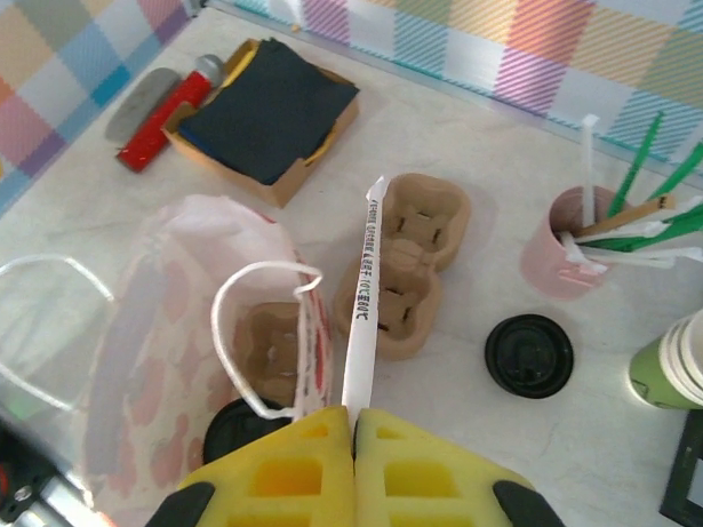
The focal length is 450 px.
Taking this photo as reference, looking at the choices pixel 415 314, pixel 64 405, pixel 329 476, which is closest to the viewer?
pixel 329 476

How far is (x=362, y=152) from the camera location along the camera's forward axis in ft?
2.191

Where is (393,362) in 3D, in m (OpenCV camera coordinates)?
(0.051, 0.119, 0.540)

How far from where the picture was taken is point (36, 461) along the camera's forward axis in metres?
0.517

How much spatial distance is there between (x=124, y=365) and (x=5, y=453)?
1.117 feet

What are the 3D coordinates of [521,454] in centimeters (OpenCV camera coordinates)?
(18.5, 20.8, 48.7)

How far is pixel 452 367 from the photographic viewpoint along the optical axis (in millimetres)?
531

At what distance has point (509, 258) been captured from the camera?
0.580m

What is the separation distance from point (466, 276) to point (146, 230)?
38.6 centimetres

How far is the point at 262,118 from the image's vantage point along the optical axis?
0.659 metres

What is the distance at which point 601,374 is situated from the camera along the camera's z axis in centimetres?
51.3

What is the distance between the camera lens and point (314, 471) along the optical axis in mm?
70

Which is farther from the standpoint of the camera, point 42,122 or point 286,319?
point 42,122

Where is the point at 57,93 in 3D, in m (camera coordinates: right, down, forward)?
(-0.489, -0.284, 0.736)

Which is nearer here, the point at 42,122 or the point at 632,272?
the point at 632,272

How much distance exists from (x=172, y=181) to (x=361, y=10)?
0.398 meters

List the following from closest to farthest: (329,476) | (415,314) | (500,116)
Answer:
(329,476) < (415,314) < (500,116)

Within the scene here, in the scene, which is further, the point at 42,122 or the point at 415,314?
the point at 42,122

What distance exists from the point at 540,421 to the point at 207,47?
2.571ft

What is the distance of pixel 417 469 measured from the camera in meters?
0.071

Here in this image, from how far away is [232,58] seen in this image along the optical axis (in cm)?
70.0

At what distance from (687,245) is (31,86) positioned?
971mm

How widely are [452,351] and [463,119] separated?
0.354 meters
